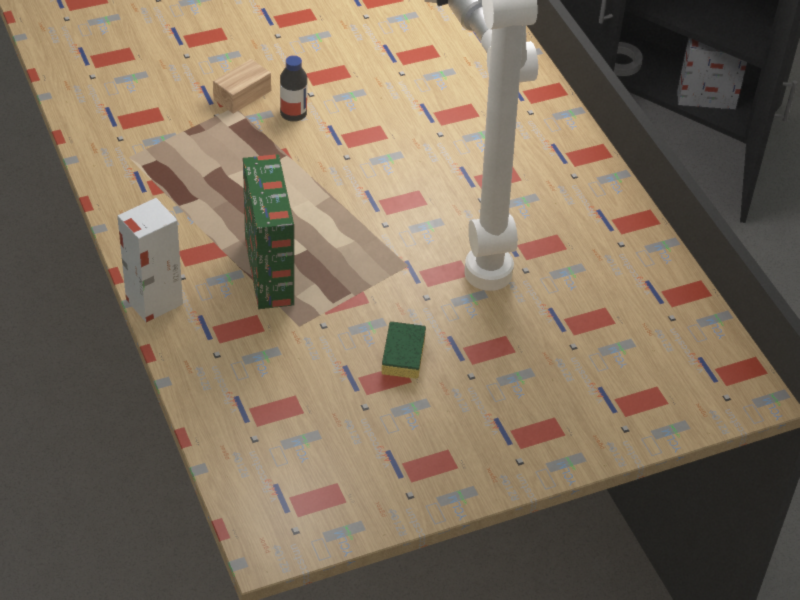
Question: Measure the bottle seen at (293,90) to the sponge seen at (403,350), straight line.
A: 0.63 m
B: 0.18 m
C: 0.34 m
Answer: A

Question: By how much does the camera's distance to the block seen at (242,86) exceed its distance to the box seen at (150,259)?
A: 0.31 m
B: 0.45 m
Answer: B

Question: How far is the spot at pixel (381,187) to the block seen at (242,86)?
A: 0.11 m
B: 0.34 m
C: 0.19 m
Answer: B

Question: The box seen at (150,259) and the spot at pixel (283,273): distance?
A: 0.22 m
B: 0.11 m
Answer: A

